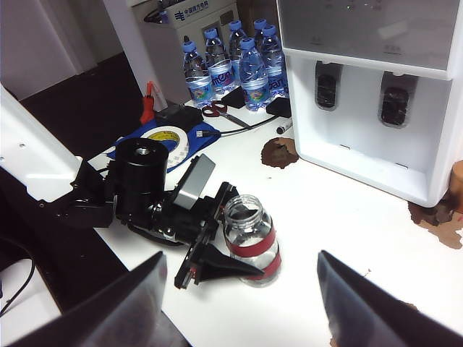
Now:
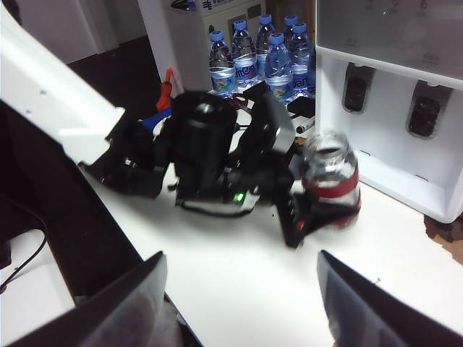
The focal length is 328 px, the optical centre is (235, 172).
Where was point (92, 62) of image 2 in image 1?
[72, 84]
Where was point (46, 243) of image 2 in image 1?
[35, 270]
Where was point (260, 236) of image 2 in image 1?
hidden
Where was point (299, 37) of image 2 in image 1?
[269, 40]
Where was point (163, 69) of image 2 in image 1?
[143, 83]
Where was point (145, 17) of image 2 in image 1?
[120, 34]
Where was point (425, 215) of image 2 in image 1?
[409, 202]
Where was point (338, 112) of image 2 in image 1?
[312, 110]
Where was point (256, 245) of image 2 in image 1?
hidden
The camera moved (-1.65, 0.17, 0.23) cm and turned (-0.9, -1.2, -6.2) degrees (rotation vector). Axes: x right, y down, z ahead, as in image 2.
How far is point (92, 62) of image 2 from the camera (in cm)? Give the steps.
In image 1: (72, 84)
Lens distortion: small
Without the rotation = (72, 84) rotated by (0.9, 1.2, 6.2) degrees = (90, 63)
Parallax in x = 90 - 92 = -2 px, too small to triangulate
Depth by eye: about 321.1 cm
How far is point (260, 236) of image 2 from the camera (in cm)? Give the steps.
In image 1: hidden, so can't triangulate
Depth by eye: about 51.1 cm
